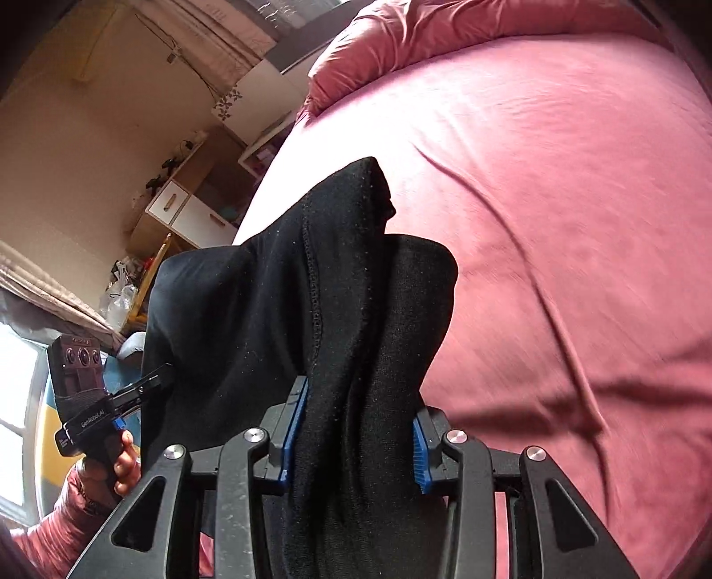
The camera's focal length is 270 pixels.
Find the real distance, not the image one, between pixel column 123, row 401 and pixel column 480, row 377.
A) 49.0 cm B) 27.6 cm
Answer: B) 27.6 cm
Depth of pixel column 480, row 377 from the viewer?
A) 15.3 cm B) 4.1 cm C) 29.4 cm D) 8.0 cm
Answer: A) 15.3 cm
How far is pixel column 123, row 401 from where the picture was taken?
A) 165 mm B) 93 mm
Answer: A) 165 mm
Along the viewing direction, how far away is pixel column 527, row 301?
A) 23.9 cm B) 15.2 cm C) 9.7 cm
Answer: B) 15.2 cm
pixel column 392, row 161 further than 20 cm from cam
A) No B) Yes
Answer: B) Yes
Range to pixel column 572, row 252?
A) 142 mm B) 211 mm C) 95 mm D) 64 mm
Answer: A) 142 mm
